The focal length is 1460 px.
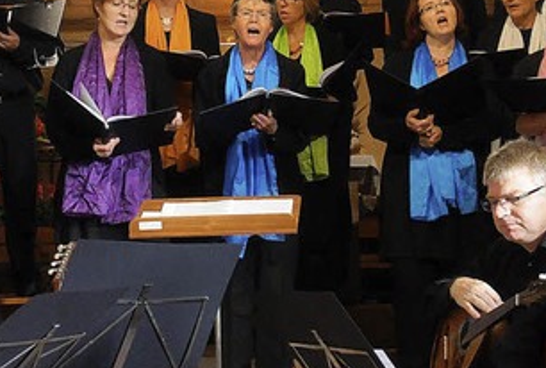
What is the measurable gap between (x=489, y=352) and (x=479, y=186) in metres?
1.87

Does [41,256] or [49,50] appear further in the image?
[41,256]

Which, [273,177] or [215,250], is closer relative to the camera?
[215,250]

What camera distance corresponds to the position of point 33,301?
128 inches

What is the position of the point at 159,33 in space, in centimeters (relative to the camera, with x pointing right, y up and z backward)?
(-50, 67, -648)

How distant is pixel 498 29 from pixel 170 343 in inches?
121

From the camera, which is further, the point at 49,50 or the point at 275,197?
the point at 49,50

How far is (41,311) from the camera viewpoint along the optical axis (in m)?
3.30

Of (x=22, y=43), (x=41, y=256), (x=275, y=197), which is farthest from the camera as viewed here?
(x=41, y=256)

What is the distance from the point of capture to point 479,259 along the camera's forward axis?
454 cm

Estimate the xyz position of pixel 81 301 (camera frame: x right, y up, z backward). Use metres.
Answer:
(-0.45, -0.27, -3.42)

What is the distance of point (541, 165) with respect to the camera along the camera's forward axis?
4266mm

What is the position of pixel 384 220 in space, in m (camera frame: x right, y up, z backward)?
(0.44, -0.15, -5.90)

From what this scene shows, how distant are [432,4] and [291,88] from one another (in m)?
0.66

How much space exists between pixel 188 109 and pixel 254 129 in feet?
1.33

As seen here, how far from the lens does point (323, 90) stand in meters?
5.93

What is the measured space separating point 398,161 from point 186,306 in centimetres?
205

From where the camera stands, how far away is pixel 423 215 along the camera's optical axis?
5787mm

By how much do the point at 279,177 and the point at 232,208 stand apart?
0.82 metres

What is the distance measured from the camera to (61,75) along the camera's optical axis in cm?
590

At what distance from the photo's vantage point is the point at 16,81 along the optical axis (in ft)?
21.6

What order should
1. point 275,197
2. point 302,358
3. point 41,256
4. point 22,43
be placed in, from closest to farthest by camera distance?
point 302,358
point 275,197
point 22,43
point 41,256

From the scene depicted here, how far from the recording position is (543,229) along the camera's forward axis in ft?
14.1
